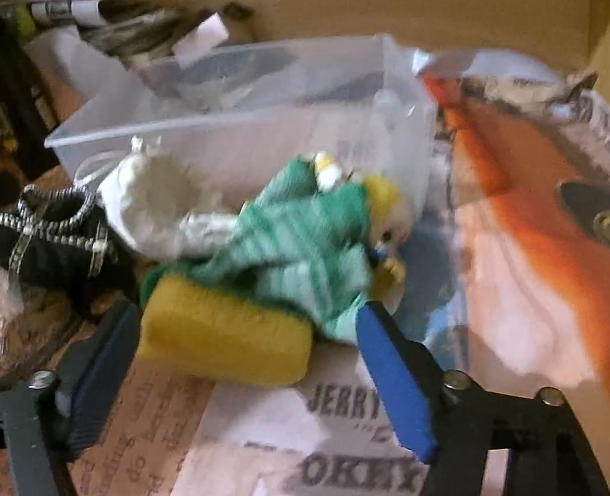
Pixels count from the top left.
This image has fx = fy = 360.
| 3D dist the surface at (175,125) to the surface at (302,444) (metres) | 0.176 |
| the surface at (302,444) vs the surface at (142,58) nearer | surface at (302,444) |
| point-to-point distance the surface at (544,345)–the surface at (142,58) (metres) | 0.435 |
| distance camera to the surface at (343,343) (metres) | 0.163 |
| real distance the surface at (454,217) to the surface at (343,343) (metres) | 0.115 |
